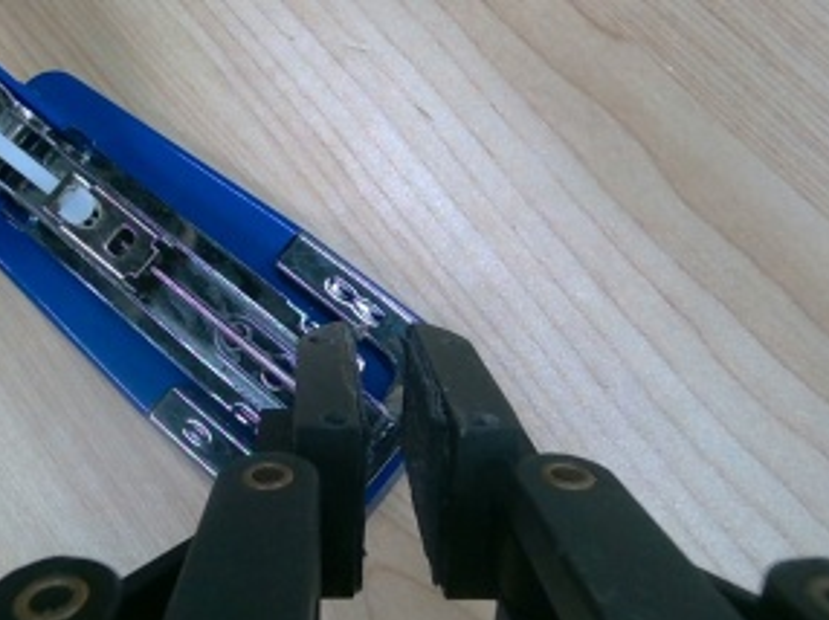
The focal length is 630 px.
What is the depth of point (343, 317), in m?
0.143
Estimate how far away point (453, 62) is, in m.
0.157
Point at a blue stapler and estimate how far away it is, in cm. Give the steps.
Location: (186, 285)
Endpoints: (19, 285), (141, 126)
Size in the image = sqrt((141 - 19)^2 + (285 - 126)^2) = 200 px
True size: about 5.0 cm
Depth = focal length * true size / size in the image = 630 * 5.0 / 200 = 15.8 cm
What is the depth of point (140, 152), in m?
0.157
